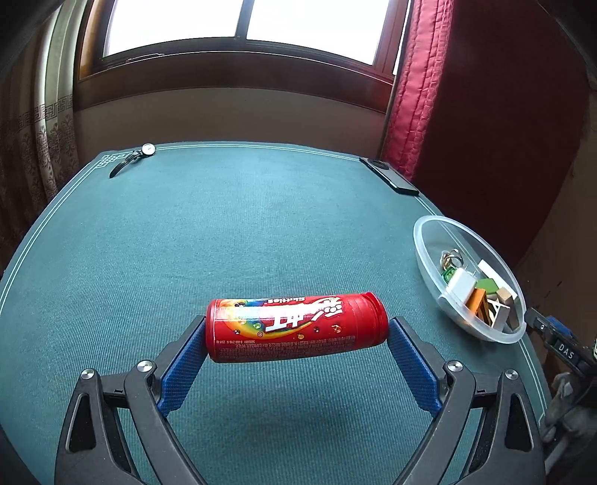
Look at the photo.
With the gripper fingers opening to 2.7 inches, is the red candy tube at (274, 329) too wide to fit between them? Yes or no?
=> no
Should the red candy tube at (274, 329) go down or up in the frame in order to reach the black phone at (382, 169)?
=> up
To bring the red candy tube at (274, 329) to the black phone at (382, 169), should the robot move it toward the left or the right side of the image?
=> right
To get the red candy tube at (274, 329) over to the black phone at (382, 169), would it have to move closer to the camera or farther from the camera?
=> farther
